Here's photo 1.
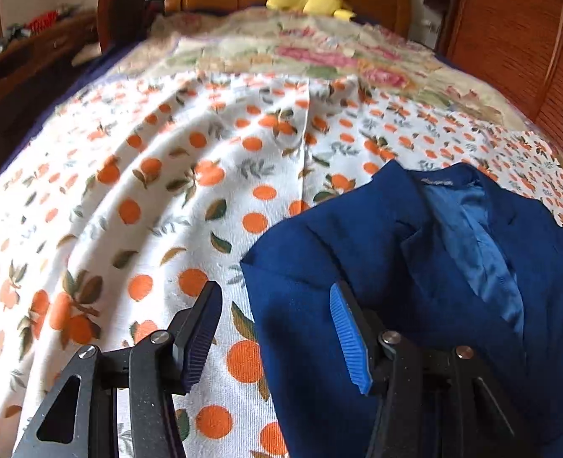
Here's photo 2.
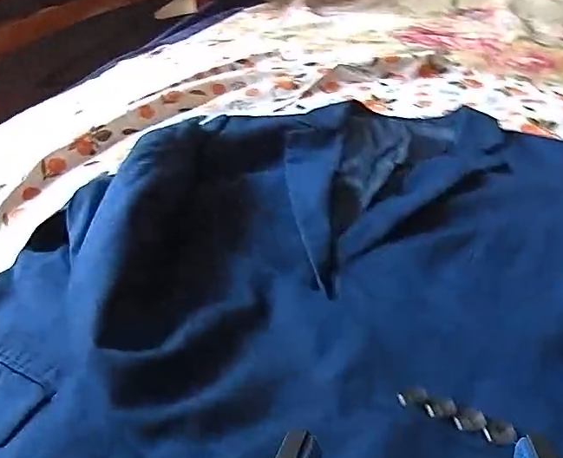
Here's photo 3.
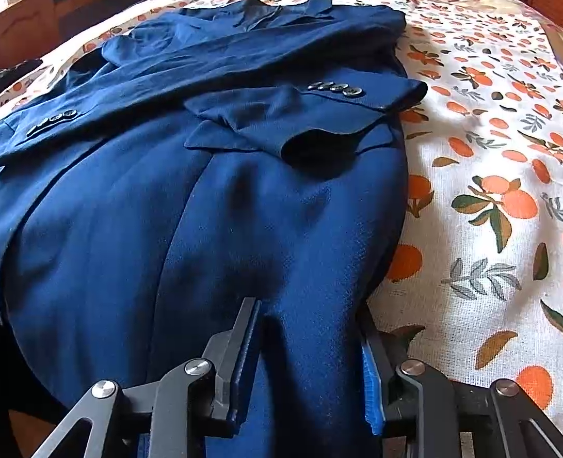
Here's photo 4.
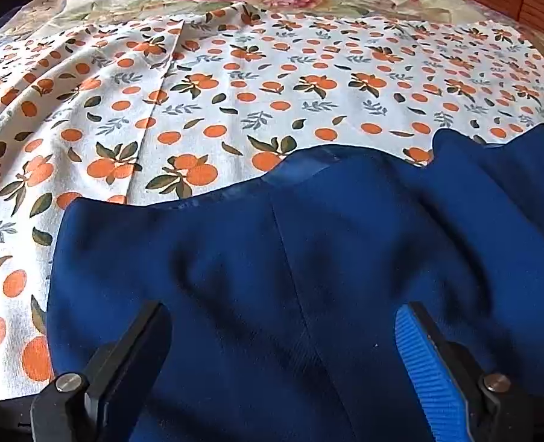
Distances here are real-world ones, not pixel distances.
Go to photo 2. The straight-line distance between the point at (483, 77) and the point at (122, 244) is 63 centimeters.
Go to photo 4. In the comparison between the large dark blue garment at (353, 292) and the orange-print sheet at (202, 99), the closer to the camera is the large dark blue garment.
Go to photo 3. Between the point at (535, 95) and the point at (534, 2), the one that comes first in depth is the point at (535, 95).
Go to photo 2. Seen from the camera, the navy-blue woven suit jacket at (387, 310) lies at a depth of 32 centimeters.
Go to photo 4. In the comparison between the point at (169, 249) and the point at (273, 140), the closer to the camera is the point at (169, 249).
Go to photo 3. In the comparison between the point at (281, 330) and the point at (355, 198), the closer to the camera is the point at (281, 330).
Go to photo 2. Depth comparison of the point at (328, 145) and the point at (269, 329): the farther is the point at (328, 145).
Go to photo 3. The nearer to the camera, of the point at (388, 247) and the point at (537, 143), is the point at (388, 247).
